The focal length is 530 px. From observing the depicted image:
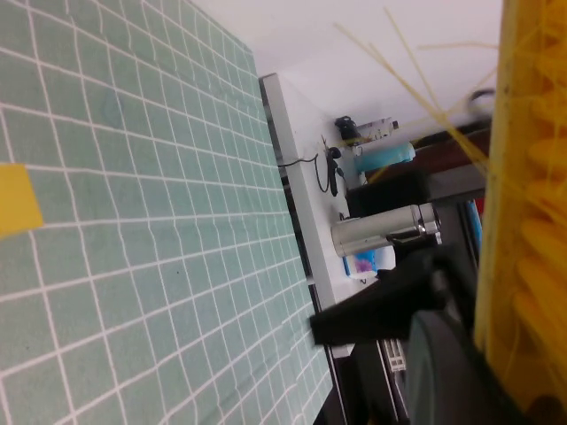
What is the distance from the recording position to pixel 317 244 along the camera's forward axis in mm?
1057
